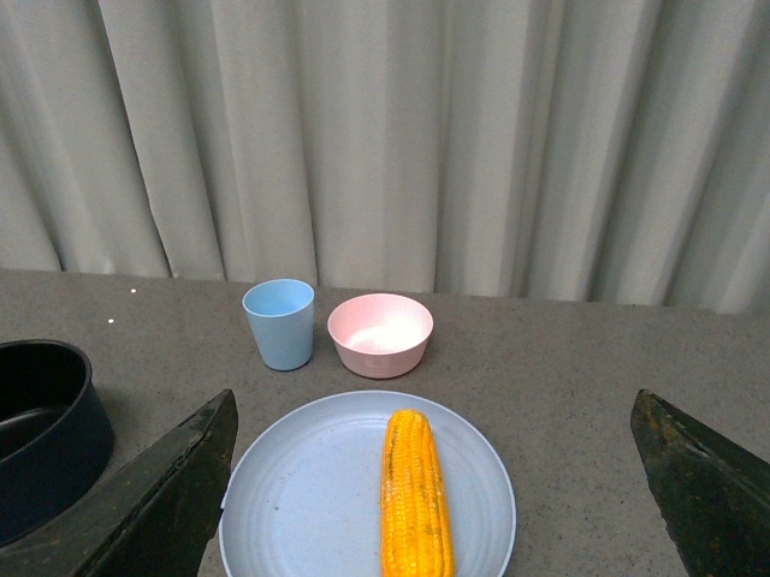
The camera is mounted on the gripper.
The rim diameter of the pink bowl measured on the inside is 0.116m.
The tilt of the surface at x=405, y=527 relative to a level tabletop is 13 degrees.
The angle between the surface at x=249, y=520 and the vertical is 51 degrees.
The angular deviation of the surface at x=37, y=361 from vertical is 4 degrees.
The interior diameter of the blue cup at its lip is 0.073m.
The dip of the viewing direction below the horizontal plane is 29 degrees.
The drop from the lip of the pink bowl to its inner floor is 0.043m.
